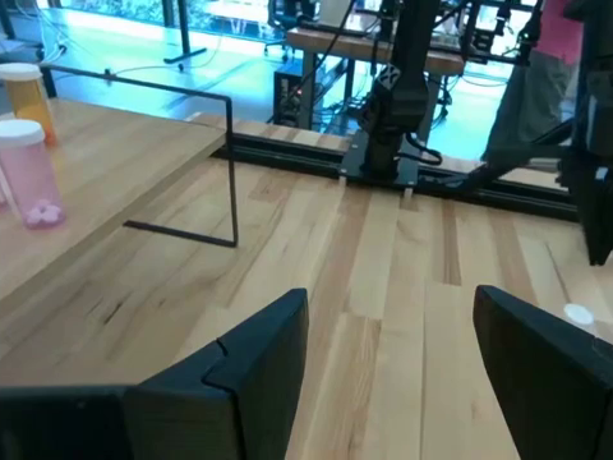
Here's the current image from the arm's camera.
Work out how far the pink medicine bottle at (14, 136) is from the camera's viewpoint.
1. 0.081 m 2. 0.049 m 3. 0.225 m 4. 0.135 m
3. 0.225 m
How long is the pink medicine bottle at (14, 136) please?
1. 0.064 m 2. 0.041 m 3. 0.026 m 4. 0.016 m
1. 0.064 m
